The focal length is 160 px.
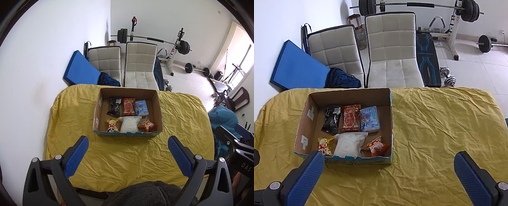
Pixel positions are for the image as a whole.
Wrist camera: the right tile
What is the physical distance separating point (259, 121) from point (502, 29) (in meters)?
3.156

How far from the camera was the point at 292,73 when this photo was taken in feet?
2.806

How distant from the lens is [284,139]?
60.4cm

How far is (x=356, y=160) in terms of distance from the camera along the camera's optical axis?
473 mm

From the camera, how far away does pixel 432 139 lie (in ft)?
1.830

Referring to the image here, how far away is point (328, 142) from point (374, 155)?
18.0 centimetres

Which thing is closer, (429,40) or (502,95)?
(502,95)

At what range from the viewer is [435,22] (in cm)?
198.2

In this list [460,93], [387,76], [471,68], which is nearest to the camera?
[460,93]

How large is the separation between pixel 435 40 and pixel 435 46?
177mm

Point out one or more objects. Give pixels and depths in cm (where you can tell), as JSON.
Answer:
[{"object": "yellow cloth", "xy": [440, 138], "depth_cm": 55.4}, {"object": "cardboard box", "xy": [388, 118]}, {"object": "barbell rack", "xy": [415, 4], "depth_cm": 161.2}]

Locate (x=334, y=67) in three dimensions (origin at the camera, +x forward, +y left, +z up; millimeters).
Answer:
(1222, 385, 291)

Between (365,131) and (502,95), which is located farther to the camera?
(502,95)

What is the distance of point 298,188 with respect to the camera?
74 millimetres

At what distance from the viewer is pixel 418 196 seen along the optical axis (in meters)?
0.437

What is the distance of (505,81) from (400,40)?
1529 mm

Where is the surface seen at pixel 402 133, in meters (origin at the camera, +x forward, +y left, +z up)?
(0.588, -0.081, -0.116)

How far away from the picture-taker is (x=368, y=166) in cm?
52.1
